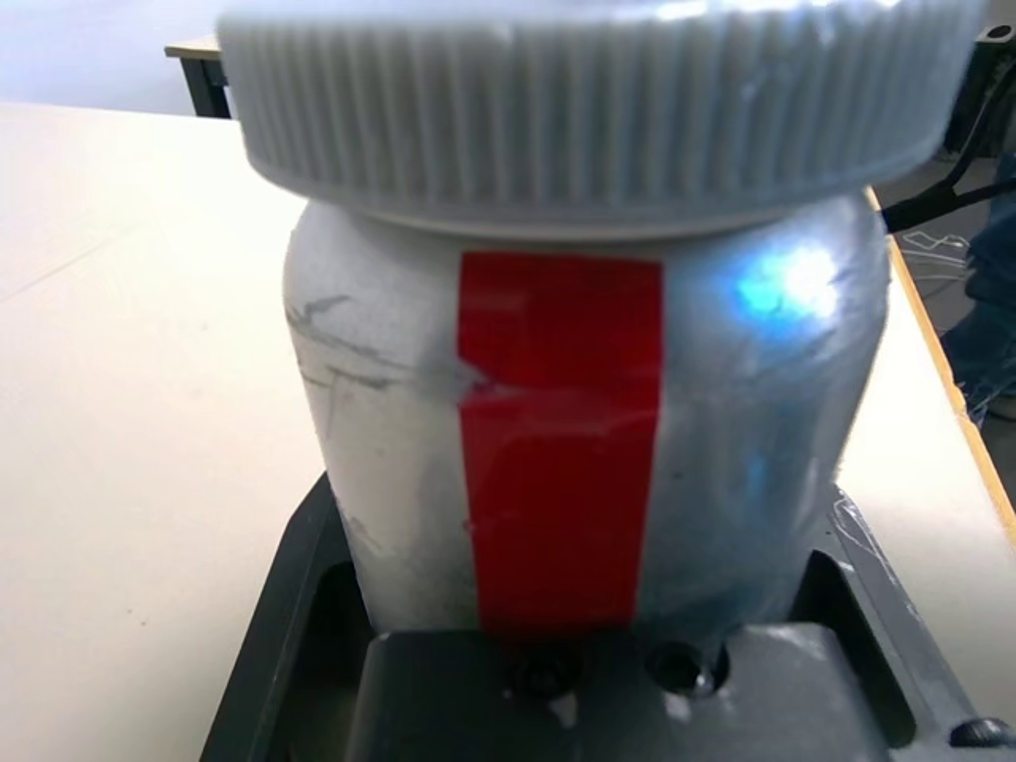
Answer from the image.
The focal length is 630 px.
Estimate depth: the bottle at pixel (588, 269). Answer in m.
Around 0.053 m
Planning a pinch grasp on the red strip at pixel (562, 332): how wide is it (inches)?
Around 0.7 in
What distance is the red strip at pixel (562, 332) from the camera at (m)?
Around 0.054 m
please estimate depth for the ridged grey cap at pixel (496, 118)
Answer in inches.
Around 1.9 in
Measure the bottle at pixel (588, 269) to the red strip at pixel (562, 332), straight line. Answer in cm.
Around 0.6 cm
